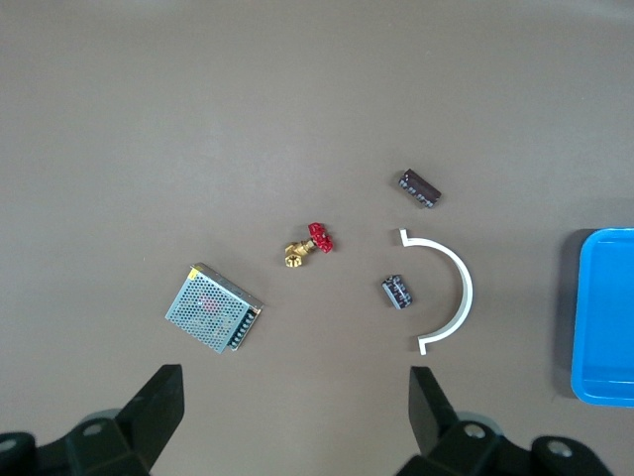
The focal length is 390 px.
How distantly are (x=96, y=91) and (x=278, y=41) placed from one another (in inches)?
12.30

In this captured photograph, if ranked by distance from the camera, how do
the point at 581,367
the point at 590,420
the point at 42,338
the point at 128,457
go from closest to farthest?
the point at 128,457, the point at 581,367, the point at 590,420, the point at 42,338

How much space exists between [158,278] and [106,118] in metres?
0.28

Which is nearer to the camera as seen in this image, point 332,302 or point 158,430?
point 158,430

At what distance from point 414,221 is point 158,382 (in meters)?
0.51

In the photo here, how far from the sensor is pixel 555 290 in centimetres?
58.3

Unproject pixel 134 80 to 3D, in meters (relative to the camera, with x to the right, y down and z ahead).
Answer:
(-0.301, -0.261, 0.616)

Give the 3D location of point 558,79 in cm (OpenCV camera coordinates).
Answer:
(34.5, -23.5, 55.1)

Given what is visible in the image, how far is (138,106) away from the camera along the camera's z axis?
620 millimetres

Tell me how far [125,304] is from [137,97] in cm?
34.8

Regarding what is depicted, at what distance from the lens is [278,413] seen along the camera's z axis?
25.78 inches

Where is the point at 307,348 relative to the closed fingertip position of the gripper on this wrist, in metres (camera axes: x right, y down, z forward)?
(-0.010, 0.114, 0.472)

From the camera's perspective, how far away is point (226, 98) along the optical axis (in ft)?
1.98

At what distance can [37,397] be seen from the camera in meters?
0.70

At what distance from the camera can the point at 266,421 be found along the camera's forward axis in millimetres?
659

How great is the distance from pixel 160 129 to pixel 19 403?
57.2 cm

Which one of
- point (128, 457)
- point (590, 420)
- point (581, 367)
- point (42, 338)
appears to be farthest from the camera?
point (42, 338)

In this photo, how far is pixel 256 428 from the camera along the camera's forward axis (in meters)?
0.66

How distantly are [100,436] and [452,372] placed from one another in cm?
60.1

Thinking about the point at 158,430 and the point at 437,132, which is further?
the point at 437,132

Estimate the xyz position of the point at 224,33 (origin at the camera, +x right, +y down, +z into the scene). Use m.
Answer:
(-0.149, -0.325, 0.593)

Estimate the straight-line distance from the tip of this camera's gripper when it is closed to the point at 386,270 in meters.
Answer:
0.46

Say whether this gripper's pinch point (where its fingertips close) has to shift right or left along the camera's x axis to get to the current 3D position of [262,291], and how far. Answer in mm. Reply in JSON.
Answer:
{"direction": "left", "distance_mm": 85}

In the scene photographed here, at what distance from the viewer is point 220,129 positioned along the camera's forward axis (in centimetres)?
61.0

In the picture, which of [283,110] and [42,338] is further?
[42,338]

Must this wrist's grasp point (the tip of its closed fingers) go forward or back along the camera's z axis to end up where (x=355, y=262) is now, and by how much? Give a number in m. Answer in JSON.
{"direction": "forward", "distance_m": 0.447}

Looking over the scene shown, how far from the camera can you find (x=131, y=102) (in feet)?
2.04
